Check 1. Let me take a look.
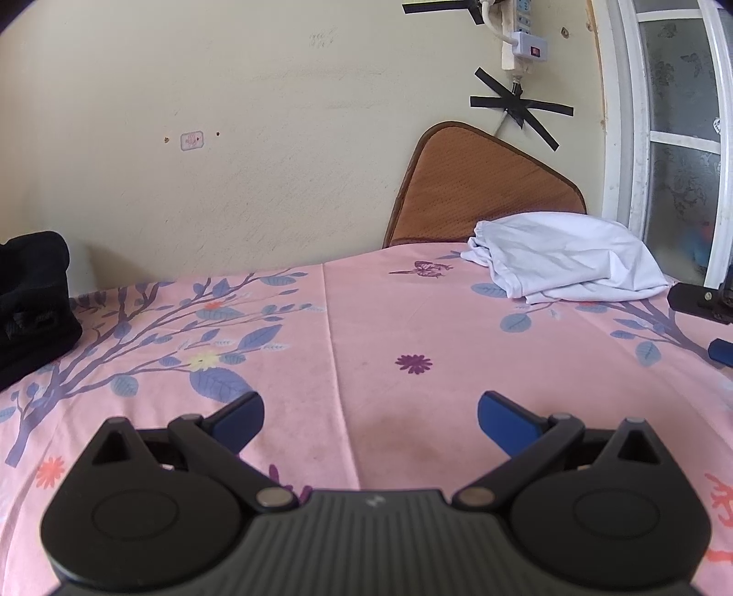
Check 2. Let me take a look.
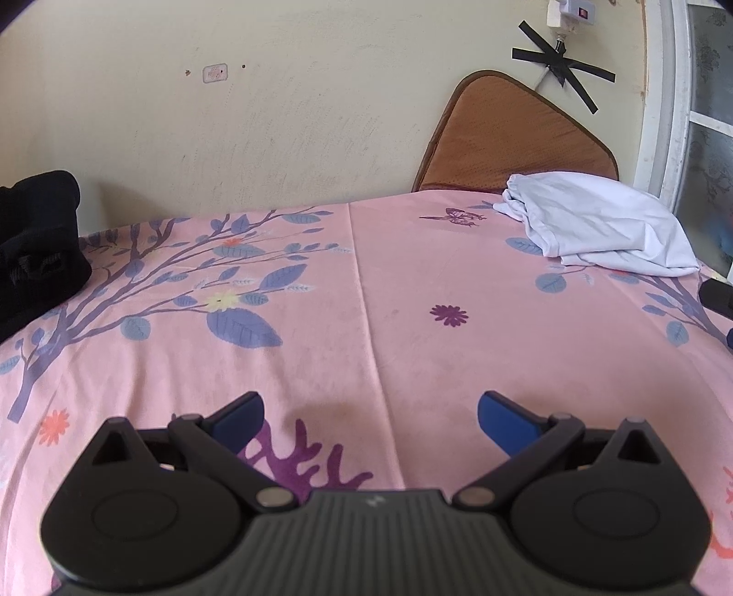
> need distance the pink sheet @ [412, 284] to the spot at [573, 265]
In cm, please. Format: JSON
{"result_cm": 17.6}
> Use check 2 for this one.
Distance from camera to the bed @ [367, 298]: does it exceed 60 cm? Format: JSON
{"result": false}
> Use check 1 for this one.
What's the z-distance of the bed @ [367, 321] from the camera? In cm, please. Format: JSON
{"result_cm": 33.0}
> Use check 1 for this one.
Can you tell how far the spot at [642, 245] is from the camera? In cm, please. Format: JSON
{"result_cm": 33.8}
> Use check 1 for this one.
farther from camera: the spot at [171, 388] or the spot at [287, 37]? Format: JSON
{"result": "spot at [287, 37]"}
